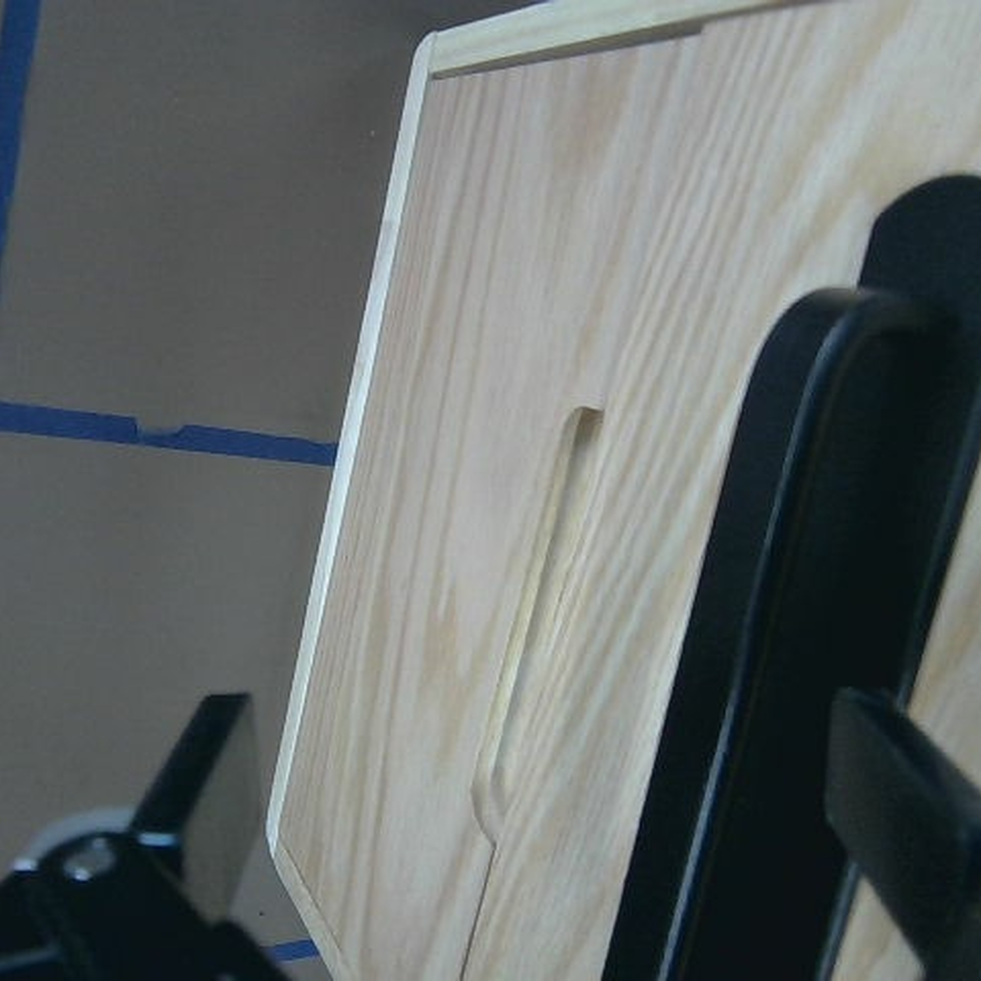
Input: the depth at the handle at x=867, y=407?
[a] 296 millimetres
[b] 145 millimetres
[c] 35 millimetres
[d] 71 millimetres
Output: b
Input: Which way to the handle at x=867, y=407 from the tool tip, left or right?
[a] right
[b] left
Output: a
